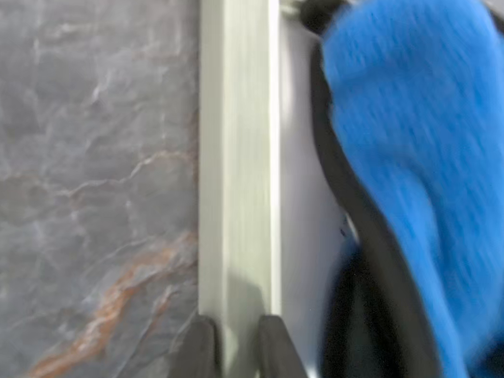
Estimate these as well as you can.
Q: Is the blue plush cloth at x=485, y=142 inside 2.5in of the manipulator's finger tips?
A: no
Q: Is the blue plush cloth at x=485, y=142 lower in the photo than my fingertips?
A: no
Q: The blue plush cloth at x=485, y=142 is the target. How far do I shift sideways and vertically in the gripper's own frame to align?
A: 2.8in to the right; 2.0in up
